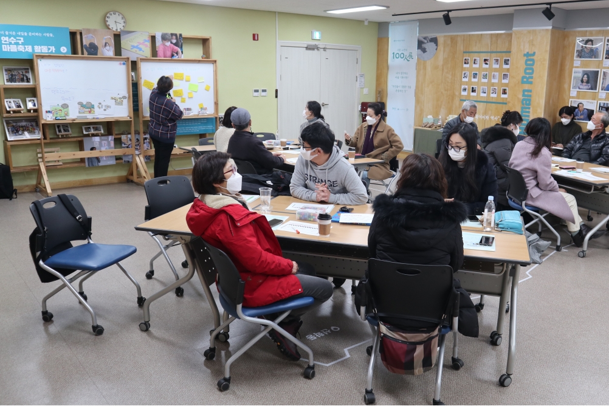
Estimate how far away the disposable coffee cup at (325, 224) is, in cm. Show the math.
Edges: (324, 213), (324, 236)
Real size ≈ 13.8 cm
Size in pixels = 236 - 213 = 23 px
Focal length ≈ 530 px
Distance = focal length * real size / size in pixels = 530 * 13.8 / 23 = 318.0 cm
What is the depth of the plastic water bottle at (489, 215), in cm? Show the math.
Edges: (490, 195), (487, 231)
Real size ≈ 22.5 cm
Size in pixels = sqrt((490 - 487)^2 + (231 - 195)^2) = 36 px
Distance = focal length * real size / size in pixels = 530 * 22.5 / 36 = 331.2 cm
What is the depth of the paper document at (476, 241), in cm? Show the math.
Edges: (462, 239), (495, 242)
Real size ≈ 19.0 cm
Size in pixels = sqrt((495 - 462)^2 + (242 - 239)^2) = 33 px
Distance = focal length * real size / size in pixels = 530 * 19.0 / 33 = 305.2 cm
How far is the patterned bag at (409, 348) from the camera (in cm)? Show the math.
Edges: (379, 347), (438, 347)
Real size ≈ 30.0 cm
Size in pixels = 438 - 379 = 59 px
Distance = focal length * real size / size in pixels = 530 * 30.0 / 59 = 269.5 cm
